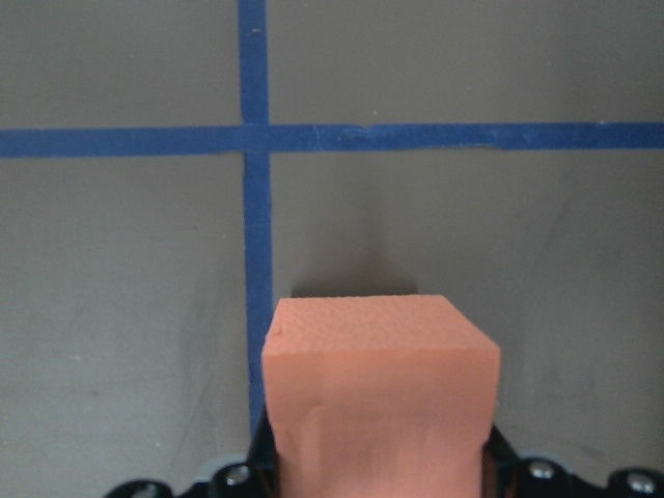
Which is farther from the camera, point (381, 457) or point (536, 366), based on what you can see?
point (536, 366)

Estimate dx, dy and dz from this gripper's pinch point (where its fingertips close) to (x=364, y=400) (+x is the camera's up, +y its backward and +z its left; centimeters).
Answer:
(2.0, 4.1, 0.4)

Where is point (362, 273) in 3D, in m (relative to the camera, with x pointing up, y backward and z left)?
(-0.009, -0.183, -0.011)

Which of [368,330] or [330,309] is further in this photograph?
[330,309]

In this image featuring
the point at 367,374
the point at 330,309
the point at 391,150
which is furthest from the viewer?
the point at 391,150

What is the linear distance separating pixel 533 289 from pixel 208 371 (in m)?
0.129

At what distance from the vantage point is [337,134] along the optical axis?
0.179 meters

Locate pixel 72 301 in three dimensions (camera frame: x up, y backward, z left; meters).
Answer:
(-0.019, -0.179, 0.097)

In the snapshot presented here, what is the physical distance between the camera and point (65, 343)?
18.0 cm

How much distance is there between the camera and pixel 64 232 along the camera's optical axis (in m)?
0.177

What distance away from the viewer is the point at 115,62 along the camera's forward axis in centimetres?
17.3

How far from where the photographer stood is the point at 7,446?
0.182m

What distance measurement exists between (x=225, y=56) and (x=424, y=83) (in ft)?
0.242

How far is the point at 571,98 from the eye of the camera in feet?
0.596

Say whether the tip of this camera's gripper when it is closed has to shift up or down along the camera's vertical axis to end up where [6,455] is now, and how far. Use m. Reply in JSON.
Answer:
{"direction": "down", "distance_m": 0.021}

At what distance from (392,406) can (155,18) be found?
15.5cm

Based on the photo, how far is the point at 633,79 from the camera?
182 mm

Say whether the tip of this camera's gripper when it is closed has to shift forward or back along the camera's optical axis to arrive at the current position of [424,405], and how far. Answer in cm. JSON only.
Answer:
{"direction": "back", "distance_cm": 4.0}

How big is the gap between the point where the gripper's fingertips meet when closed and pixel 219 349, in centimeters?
6.3

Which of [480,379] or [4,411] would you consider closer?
[480,379]

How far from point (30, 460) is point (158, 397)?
0.179 ft

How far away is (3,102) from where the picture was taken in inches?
6.79

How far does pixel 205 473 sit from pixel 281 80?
0.152m

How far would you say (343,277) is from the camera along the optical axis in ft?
0.600

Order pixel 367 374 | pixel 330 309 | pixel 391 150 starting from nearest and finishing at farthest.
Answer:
pixel 367 374 → pixel 330 309 → pixel 391 150

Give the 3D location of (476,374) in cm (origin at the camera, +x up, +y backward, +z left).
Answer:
(-3.1, -12.0, -3.6)

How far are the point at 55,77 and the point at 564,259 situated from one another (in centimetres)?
20.1
